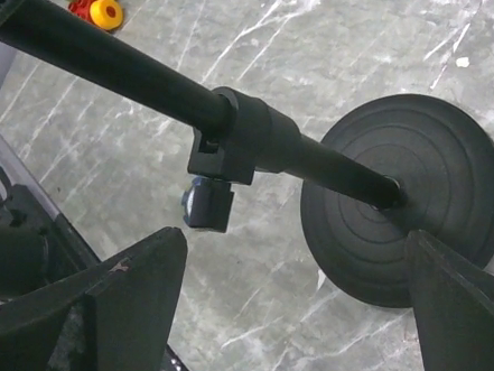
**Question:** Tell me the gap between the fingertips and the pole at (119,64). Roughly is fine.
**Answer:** I'd put it at 7 cm.

